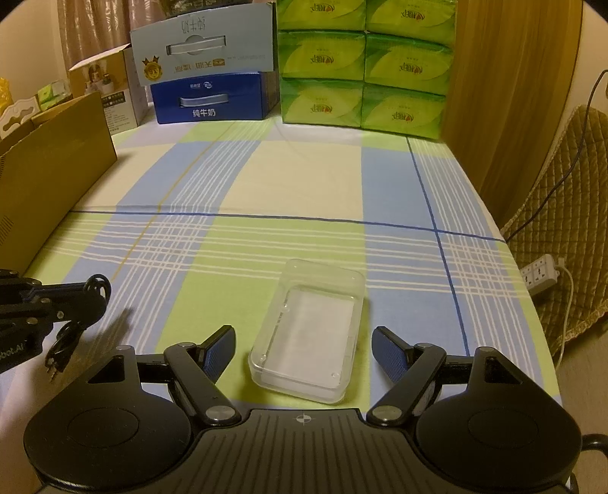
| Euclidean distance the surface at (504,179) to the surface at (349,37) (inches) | 25.6 |
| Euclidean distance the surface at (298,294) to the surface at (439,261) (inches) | 5.3 |
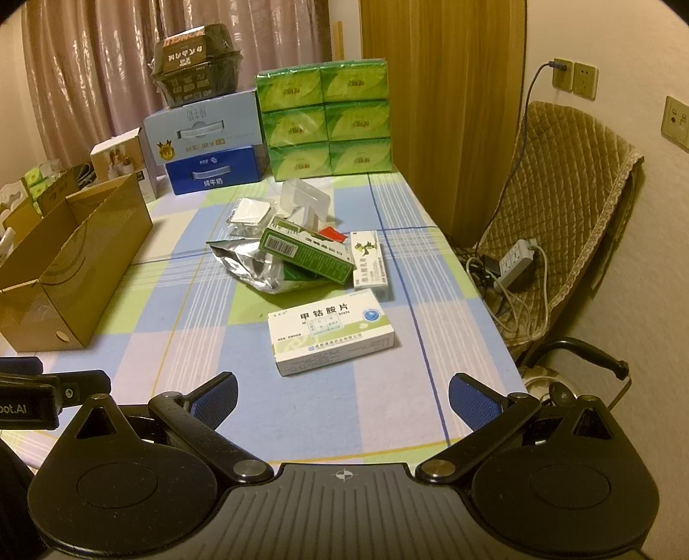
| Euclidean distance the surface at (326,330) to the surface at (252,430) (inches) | 5.0 |
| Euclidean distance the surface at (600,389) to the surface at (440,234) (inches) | 24.7 |
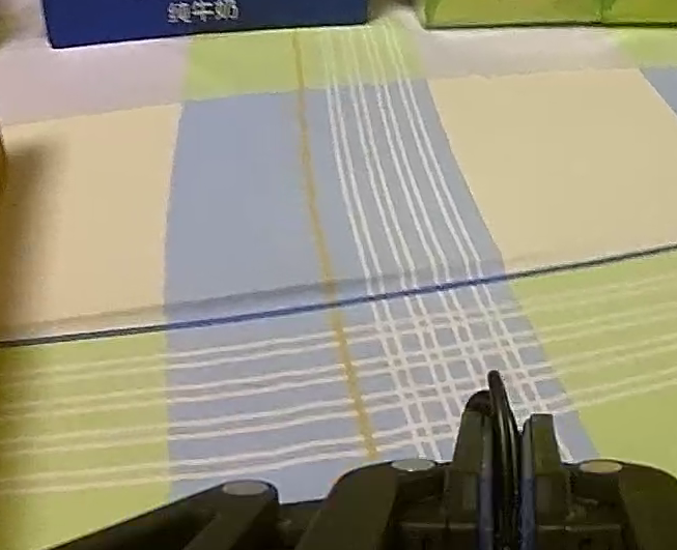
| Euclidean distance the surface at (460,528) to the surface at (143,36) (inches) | 18.9 |
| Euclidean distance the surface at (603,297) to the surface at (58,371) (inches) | 9.1 |
